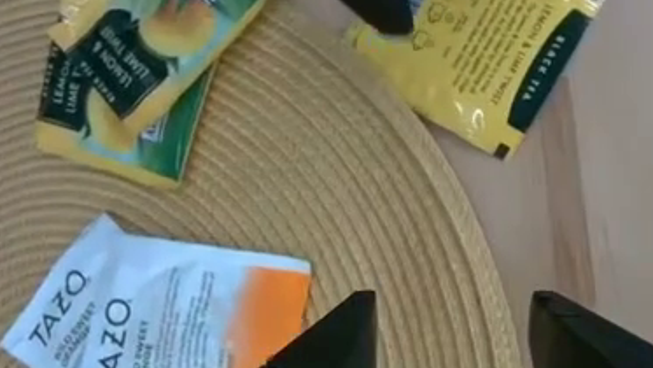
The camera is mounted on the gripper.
- finger-to-yellow sachet at (477, 63) gap: 113mm
- fingertip offset to the white sachet at (46, 335): left by 151mm / down by 61mm / forward by 95mm
